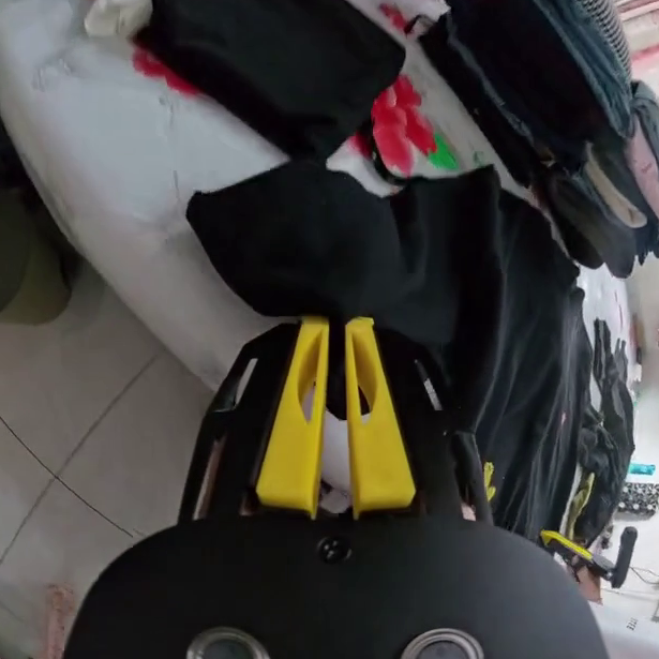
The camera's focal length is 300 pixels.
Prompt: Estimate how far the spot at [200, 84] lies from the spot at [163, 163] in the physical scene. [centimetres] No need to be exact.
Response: 8

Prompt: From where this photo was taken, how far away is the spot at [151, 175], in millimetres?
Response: 163

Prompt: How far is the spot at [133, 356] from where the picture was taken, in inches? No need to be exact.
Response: 30

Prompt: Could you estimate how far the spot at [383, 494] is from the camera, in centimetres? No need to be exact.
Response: 6

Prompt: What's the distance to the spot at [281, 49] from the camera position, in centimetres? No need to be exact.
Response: 19

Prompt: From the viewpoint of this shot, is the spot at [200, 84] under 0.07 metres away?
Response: no

